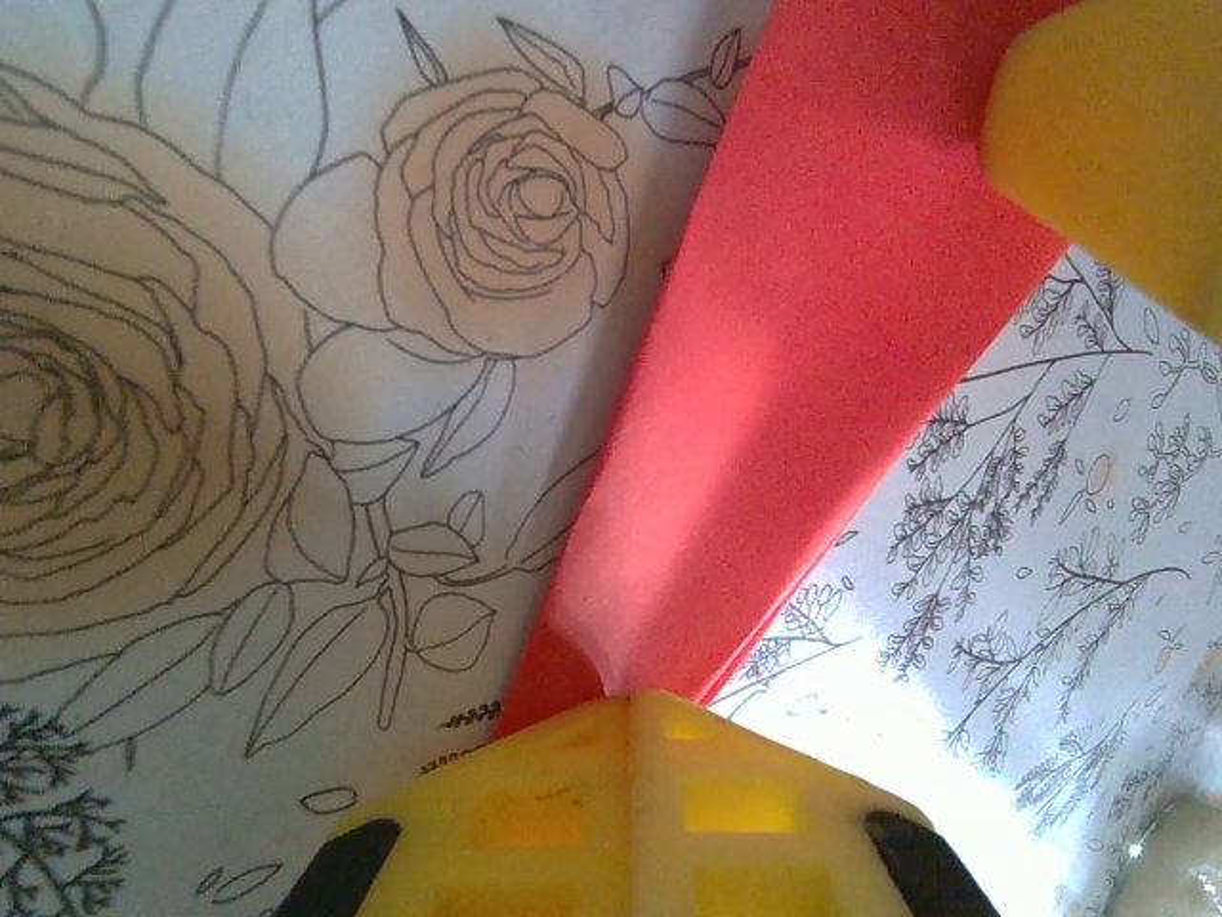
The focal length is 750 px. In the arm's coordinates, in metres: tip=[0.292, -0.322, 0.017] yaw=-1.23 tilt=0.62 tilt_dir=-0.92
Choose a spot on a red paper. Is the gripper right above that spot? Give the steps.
Red paper: at (850, 266)
Where the gripper would land: (623, 724)
Error right in the picture ≈ 0.029 m
Error up in the picture ≈ 0.057 m
Picture right, in the arm's axes = (cos(yaw), sin(yaw)) = (cos(-1.23), sin(-1.23)) = (0.334, -0.942)
Picture up, in the arm's axes = (-sin(yaw), cos(yaw)) = (0.942, 0.334)
Move = error right × picture right + error up × picture up = 0.029 × (0.334, -0.942) + 0.057 × (0.942, 0.334) = (0.063, -0.008) m
New position = tip + move = (0.292, -0.322) + (0.063, -0.008) = (0.355, -0.330) m
Length of the move = √(0.063² + (-0.008)²) = 0.064 m
Lined up (within 0.02 m)? 0.064 ≥ 0.02, so no
